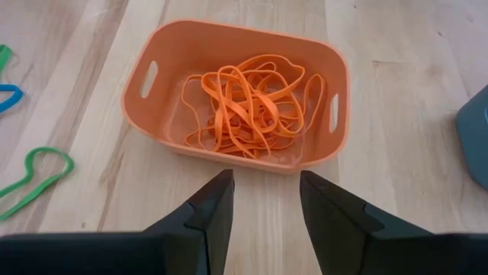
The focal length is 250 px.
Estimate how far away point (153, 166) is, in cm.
21.0
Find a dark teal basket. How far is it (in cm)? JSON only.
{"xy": [471, 119], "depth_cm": 21.1}
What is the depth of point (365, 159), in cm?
21.9
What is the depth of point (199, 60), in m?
0.229
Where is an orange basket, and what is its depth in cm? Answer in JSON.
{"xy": [192, 46], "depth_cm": 21.6}
